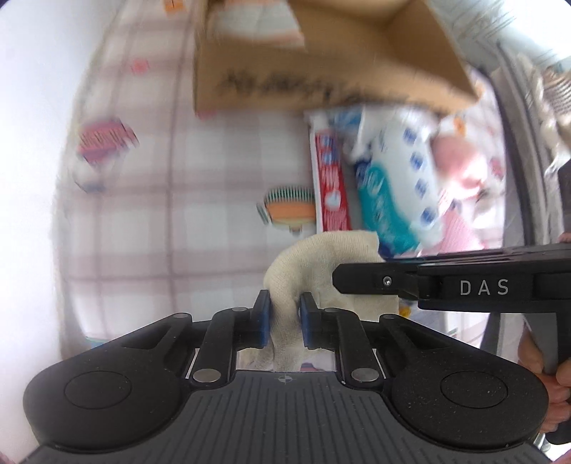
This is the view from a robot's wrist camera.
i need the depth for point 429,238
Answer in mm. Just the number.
199
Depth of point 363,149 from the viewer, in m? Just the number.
0.209
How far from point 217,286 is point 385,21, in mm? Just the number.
443
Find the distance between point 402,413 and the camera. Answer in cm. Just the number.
4.6
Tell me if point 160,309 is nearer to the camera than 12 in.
yes
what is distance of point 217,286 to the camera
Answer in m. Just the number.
0.219
